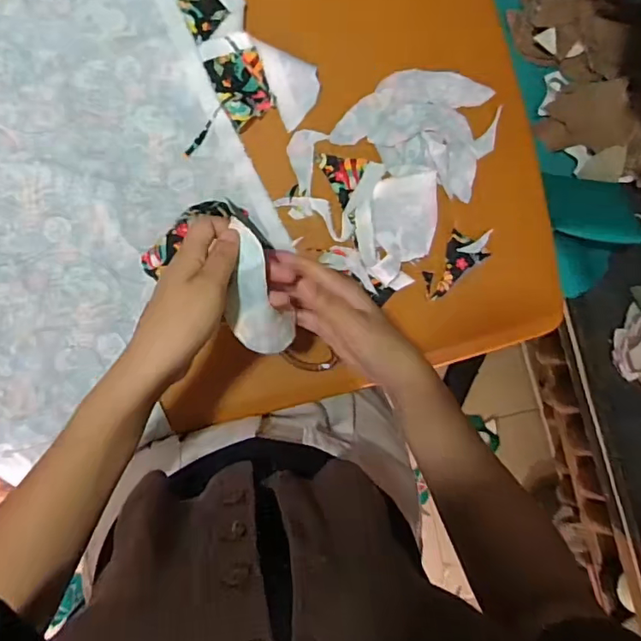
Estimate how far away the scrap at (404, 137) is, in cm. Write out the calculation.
Edges: (330, 132), (471, 198)
Physical size ~ 17.4 cm
Size in the image = sqrt((471 - 330)**2 + (198 - 132)**2) = 156 px
Focal length ~ 520 px
Depth = focal length * physical size / size in the image = 520 * 17.4 / 156 = 58.0 cm
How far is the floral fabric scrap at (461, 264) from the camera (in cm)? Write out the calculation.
Edges: (425, 288), (490, 231)
Physical size ~ 9.7 cm
Size in the image = sqrt((490 - 425)**2 + (288 - 231)**2) = 86 px
Depth = focal length * physical size / size in the image = 520 * 9.7 / 86 = 58.7 cm
